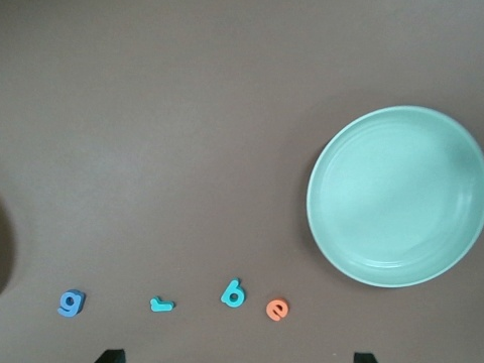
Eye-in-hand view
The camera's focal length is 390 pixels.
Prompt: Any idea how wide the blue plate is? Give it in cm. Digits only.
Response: 20

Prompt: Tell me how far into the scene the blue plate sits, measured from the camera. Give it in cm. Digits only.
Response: 44

